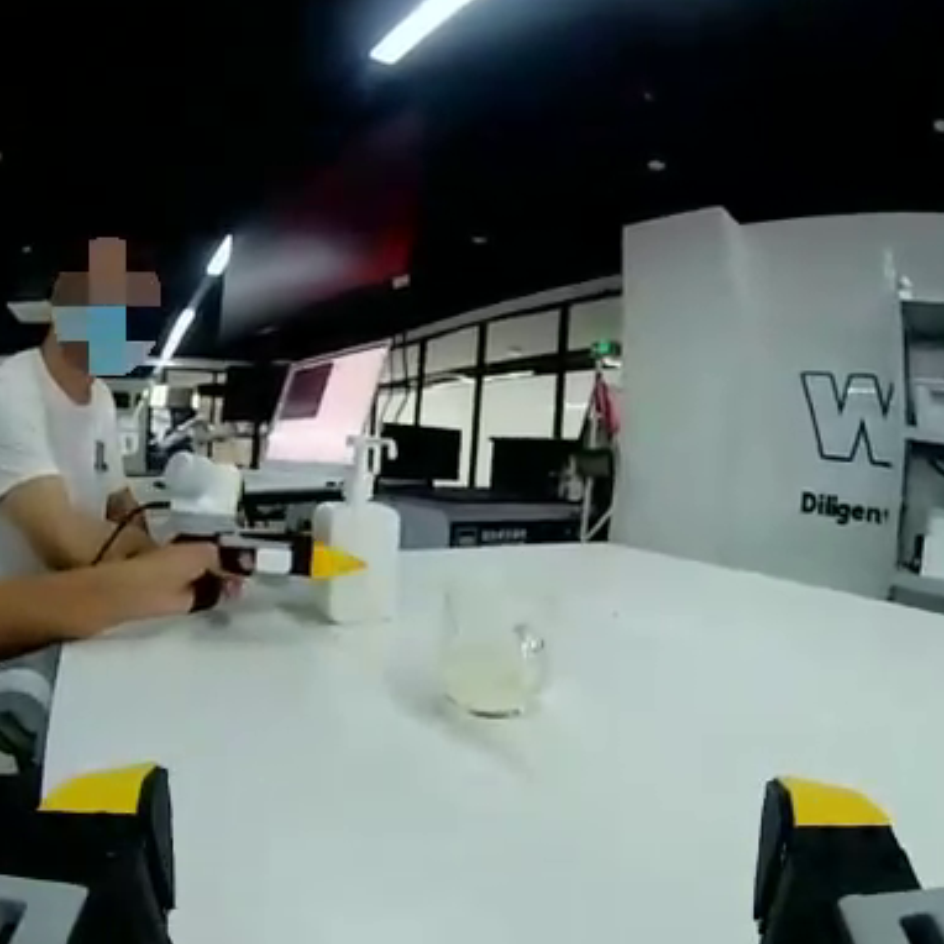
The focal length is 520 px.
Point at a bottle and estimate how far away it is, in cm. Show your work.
Pixel: (359, 527)
Edge pixels: (315, 530), (399, 530)
Span in the image = 399 - 315 = 84 px
Real span: about 8.9 cm
Depth = focal length * real span / span in the image = 520 * 8.9 / 84 = 55.1 cm
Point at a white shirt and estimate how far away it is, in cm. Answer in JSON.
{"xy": [23, 433], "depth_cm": 56.3}
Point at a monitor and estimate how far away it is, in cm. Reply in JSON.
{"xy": [327, 399], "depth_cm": 88.4}
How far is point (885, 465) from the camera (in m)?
1.867
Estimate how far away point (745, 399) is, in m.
2.362
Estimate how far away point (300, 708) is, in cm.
32.5
